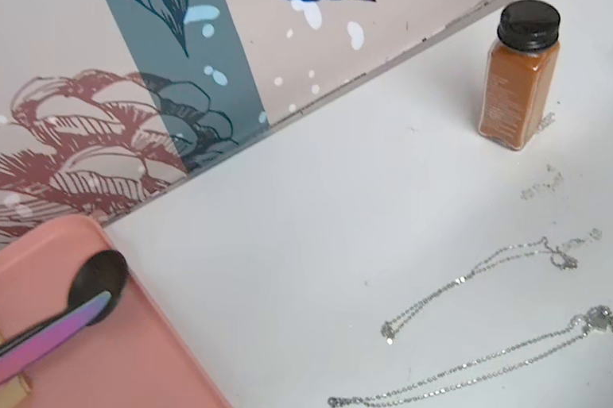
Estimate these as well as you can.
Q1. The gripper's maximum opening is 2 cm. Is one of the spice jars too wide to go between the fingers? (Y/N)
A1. Y

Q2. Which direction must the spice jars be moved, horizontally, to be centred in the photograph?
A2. Left

